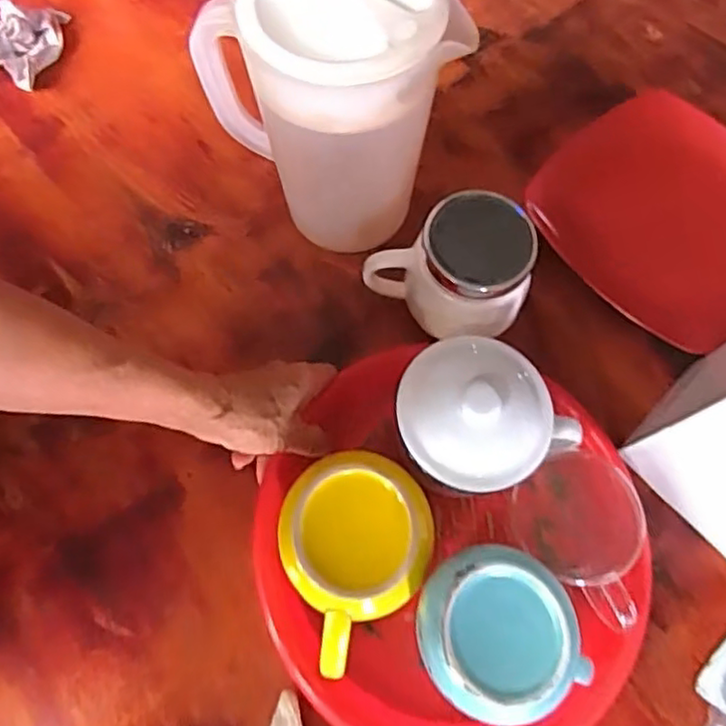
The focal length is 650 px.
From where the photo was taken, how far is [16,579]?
18.90 inches

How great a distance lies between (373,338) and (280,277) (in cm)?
10.0

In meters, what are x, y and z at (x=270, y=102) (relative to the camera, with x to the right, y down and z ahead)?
(-0.055, -0.155, 0.364)

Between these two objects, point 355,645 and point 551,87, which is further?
point 551,87

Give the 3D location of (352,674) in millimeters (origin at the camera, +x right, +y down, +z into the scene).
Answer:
(-8, 192, 456)

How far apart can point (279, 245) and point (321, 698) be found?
0.329 metres

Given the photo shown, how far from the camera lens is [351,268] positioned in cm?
54.6

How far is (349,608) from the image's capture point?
0.405m

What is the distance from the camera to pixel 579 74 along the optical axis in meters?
0.605

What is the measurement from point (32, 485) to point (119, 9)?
485mm

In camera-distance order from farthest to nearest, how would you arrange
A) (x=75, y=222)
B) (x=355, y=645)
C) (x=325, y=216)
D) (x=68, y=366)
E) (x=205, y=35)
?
(x=75, y=222)
(x=325, y=216)
(x=355, y=645)
(x=205, y=35)
(x=68, y=366)

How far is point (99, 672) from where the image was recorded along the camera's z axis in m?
0.467

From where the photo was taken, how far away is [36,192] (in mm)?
573

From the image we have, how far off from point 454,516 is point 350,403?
109 mm

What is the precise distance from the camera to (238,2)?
34.9 cm

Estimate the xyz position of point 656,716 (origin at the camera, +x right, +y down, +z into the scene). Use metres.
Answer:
(0.184, 0.216, 0.460)

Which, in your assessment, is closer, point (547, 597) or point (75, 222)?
point (547, 597)

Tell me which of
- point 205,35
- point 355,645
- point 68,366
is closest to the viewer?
point 68,366

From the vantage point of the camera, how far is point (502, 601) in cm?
37.0

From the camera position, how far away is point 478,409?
1.260ft

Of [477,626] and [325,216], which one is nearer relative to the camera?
[477,626]

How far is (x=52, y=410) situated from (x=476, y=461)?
240mm

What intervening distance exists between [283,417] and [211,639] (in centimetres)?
15.7
